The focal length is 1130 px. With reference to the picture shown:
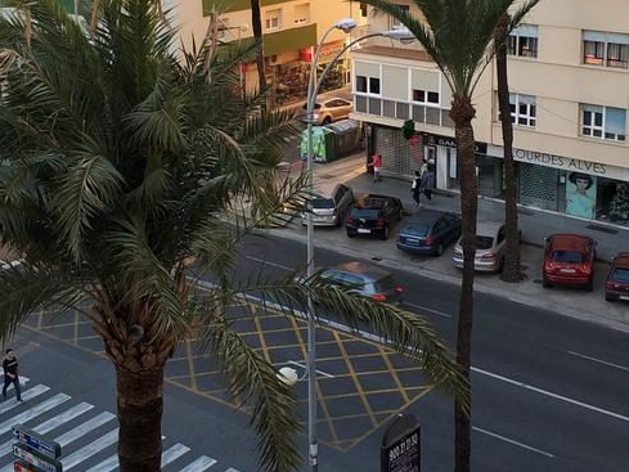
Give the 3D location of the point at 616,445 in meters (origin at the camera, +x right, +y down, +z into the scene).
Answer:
(6.70, 4.59, 25.73)

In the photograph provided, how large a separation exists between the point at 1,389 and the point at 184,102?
1686 centimetres

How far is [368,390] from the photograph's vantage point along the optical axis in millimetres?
28668

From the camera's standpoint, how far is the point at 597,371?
2941 cm

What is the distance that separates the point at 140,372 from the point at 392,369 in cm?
1665

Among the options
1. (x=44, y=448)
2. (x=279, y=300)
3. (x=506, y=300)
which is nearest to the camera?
(x=279, y=300)

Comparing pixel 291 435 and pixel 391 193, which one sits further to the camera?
pixel 391 193

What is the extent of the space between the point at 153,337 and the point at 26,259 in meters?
1.83

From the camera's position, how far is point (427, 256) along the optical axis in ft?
122

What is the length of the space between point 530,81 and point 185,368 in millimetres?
17312

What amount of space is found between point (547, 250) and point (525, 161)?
673 cm

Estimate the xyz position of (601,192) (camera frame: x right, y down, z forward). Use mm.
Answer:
(10165, -1570, 40158)

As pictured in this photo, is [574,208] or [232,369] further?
[574,208]

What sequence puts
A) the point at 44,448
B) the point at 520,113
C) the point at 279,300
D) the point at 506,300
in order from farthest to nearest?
the point at 520,113 → the point at 506,300 → the point at 44,448 → the point at 279,300

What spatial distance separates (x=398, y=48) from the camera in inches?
1709

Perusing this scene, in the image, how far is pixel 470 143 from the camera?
22296 mm

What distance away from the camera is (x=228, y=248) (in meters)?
13.1

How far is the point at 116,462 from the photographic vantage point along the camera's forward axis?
2549cm

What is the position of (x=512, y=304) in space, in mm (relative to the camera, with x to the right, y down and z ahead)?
(5869, 1978, 33946)

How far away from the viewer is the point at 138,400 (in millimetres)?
13970

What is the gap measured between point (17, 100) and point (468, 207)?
11.1 meters

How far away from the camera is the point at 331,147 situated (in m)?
48.5
